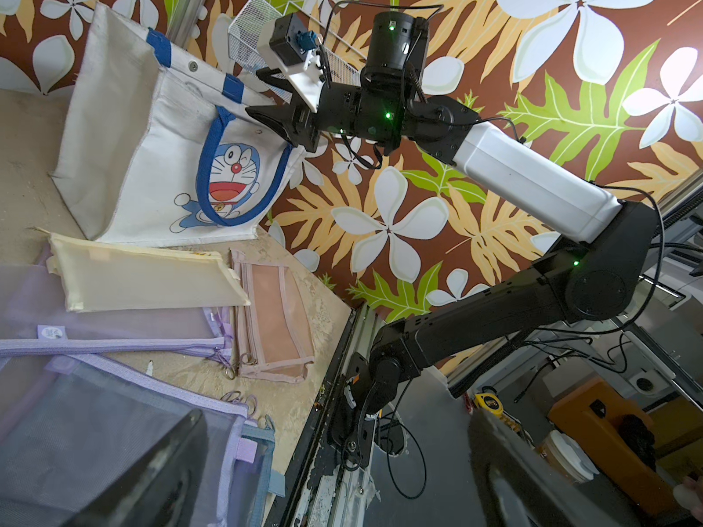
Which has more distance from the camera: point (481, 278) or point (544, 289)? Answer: Point (481, 278).
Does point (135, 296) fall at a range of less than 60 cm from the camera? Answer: Yes.
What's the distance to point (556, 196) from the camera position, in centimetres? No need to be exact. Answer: 34 cm.
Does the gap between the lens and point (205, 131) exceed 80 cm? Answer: No.
